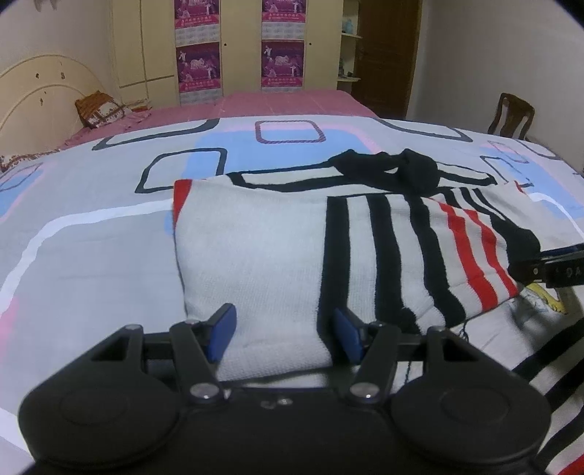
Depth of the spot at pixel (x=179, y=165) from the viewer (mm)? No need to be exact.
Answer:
329
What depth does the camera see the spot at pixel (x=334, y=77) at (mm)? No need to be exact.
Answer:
2308
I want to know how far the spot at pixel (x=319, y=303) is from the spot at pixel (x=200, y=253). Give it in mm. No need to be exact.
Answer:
95
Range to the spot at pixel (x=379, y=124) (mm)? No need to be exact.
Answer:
496
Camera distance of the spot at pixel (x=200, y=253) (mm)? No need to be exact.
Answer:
197
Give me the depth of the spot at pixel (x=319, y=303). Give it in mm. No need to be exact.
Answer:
170
